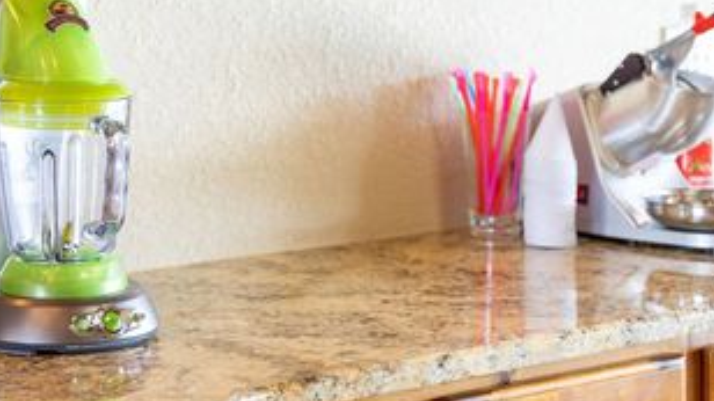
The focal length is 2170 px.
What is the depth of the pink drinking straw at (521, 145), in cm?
300.6
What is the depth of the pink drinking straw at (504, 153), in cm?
299.2
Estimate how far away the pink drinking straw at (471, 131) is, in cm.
300.0
